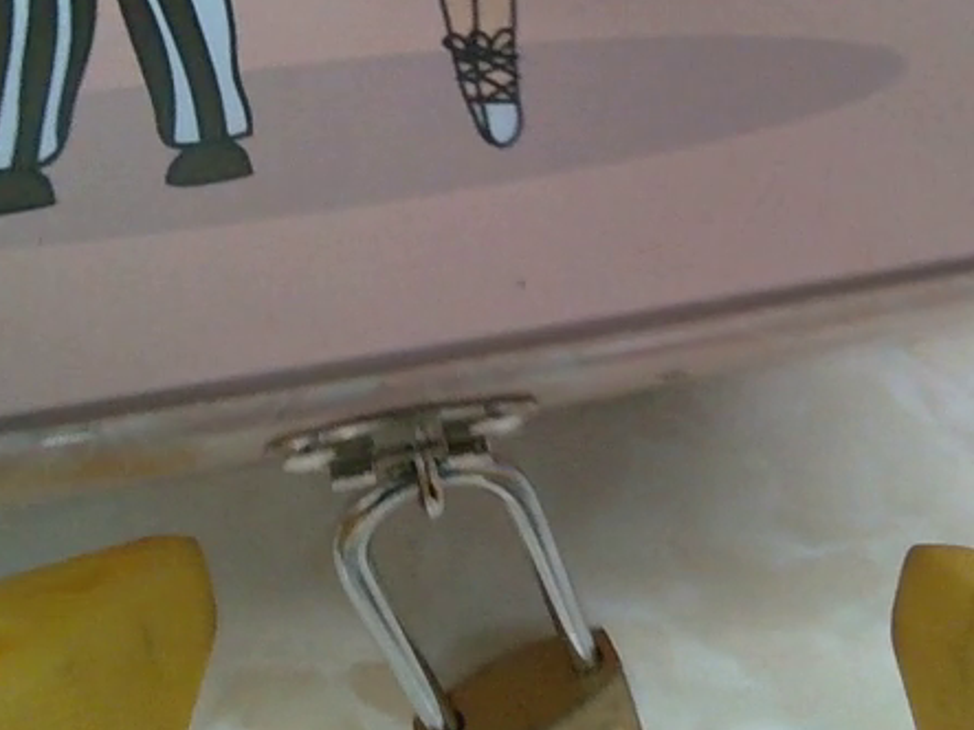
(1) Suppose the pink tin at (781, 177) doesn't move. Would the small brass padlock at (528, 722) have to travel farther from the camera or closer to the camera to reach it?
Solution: Closer.
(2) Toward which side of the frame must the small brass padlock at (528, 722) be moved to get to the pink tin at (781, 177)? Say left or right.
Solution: Right.
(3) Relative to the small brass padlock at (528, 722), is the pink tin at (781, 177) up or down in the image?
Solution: Up.
